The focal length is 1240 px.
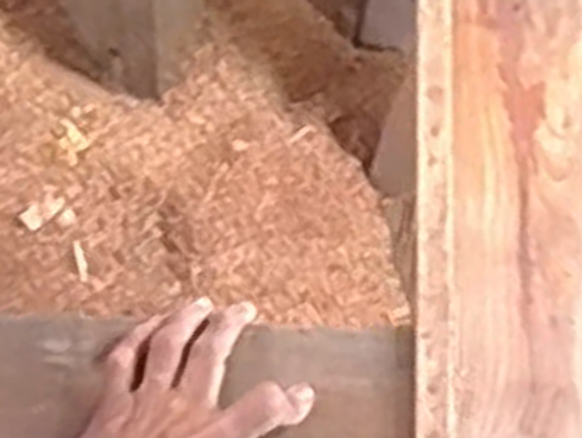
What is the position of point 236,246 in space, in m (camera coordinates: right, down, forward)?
(-0.052, 0.026, 1.207)

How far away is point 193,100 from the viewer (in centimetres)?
123.1

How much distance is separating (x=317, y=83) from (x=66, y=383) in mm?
604

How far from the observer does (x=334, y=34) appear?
1.34 meters

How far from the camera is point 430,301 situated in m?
0.77

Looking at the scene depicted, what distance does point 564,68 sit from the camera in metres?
0.83

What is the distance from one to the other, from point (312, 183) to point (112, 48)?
240 mm

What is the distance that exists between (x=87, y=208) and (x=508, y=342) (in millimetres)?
548

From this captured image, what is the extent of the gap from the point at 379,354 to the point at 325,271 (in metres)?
0.47

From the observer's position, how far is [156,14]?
3.879ft

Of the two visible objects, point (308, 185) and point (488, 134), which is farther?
point (308, 185)

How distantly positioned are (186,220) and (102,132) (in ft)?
0.39

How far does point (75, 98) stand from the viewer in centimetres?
122.3

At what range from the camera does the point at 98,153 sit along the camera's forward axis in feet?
3.96

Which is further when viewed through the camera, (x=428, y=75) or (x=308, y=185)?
(x=308, y=185)

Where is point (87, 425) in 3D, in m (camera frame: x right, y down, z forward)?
(-0.116, 0.118, 0.735)

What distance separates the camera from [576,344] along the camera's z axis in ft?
2.49

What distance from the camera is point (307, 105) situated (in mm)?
1272

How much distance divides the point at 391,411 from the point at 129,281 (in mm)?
493

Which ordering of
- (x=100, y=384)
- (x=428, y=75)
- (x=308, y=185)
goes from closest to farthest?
(x=100, y=384) → (x=428, y=75) → (x=308, y=185)

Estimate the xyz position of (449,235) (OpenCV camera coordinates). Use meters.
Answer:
(0.100, 0.011, 0.782)

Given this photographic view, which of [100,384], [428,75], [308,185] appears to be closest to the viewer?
[100,384]

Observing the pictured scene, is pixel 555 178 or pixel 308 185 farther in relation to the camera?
pixel 308 185
